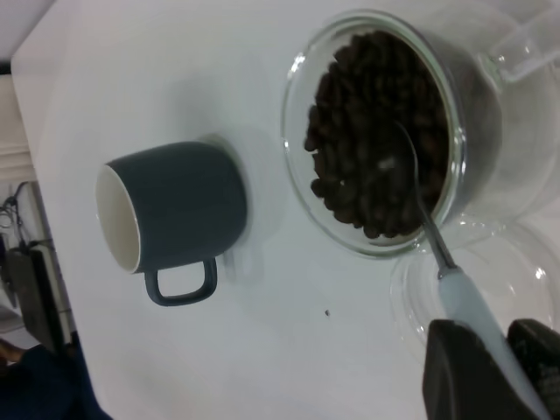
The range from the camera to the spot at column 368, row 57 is 0.190 metres.
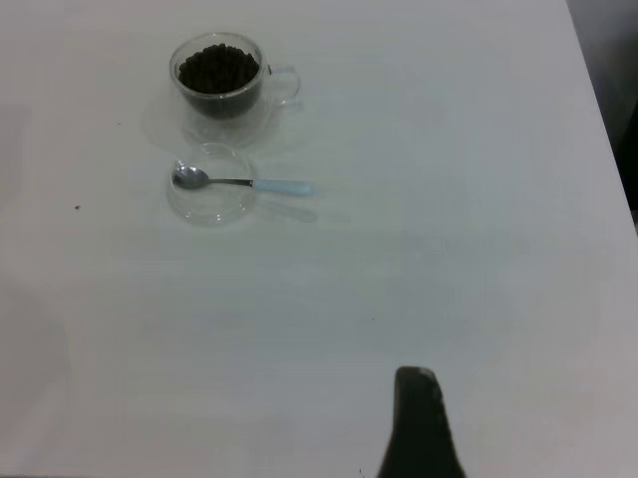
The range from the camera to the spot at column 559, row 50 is 0.661 metres.
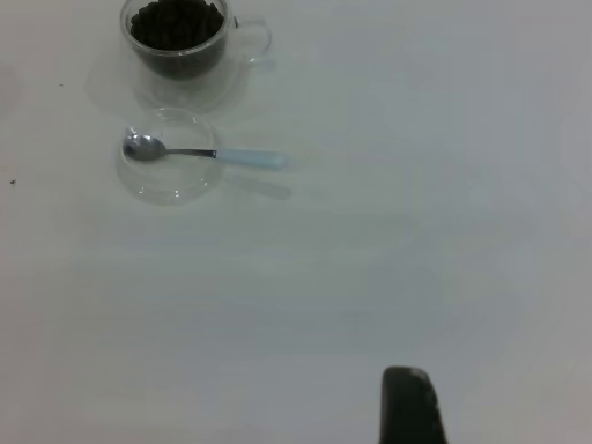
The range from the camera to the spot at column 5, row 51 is 0.633 metres.
